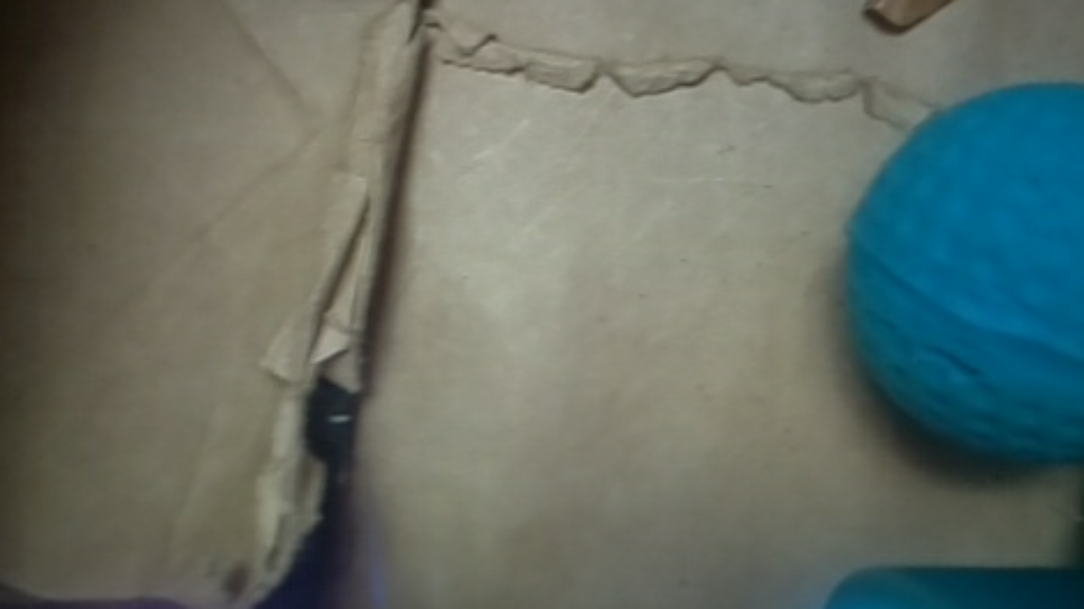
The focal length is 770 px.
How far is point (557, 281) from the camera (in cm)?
10.5
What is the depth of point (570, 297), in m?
0.10
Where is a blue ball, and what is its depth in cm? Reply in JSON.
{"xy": [1052, 239], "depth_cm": 7.0}
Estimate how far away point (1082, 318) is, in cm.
7.0
